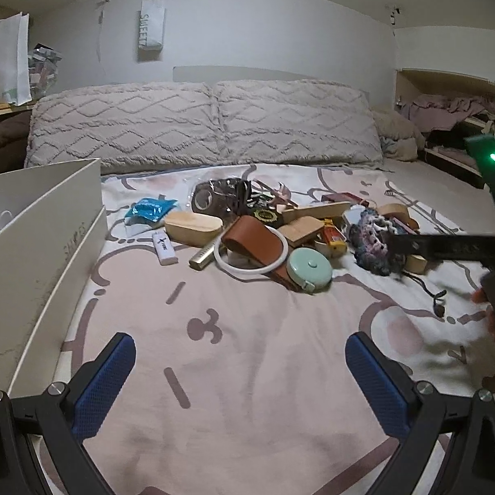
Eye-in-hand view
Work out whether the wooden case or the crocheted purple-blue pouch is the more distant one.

wooden case

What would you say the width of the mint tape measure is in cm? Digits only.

5.1

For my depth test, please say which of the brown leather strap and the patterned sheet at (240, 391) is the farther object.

brown leather strap

